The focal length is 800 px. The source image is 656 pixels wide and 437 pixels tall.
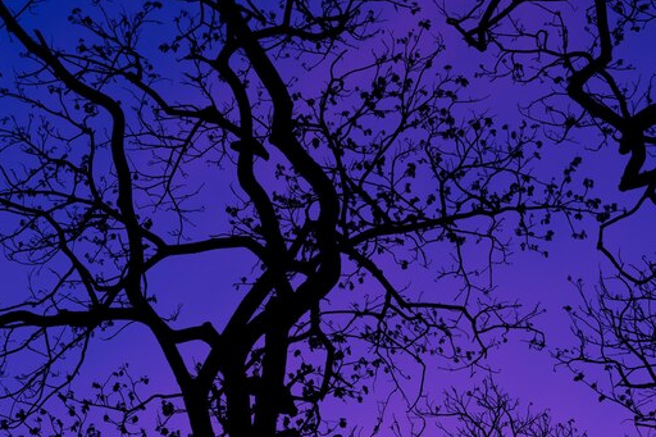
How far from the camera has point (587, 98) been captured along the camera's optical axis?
7399mm

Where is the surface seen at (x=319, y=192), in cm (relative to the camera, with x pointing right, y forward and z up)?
(-9, 911, 29)

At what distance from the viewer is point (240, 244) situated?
9.26 m

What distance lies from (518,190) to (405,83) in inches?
85.5

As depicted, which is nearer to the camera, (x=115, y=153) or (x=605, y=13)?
(x=605, y=13)

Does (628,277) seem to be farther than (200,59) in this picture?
No

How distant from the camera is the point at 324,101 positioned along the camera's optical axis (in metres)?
10.6

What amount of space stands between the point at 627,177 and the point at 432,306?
4041 millimetres

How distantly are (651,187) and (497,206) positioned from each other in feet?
10.9

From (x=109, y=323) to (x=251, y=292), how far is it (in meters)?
2.68

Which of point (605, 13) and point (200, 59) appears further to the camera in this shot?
point (200, 59)

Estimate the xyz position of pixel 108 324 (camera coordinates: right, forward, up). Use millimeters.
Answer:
(-2859, 10500, -1384)

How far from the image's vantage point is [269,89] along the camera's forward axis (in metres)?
9.02

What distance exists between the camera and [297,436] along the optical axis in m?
9.01

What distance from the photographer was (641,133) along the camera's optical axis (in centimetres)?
713

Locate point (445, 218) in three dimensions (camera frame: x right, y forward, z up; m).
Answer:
(1.57, 10.69, 0.00)

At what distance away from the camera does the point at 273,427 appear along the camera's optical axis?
319 inches

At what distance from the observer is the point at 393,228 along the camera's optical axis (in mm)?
10492

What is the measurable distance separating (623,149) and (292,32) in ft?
15.2

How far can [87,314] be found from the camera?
8.83 m

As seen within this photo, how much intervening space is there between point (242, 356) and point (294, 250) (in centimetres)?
163
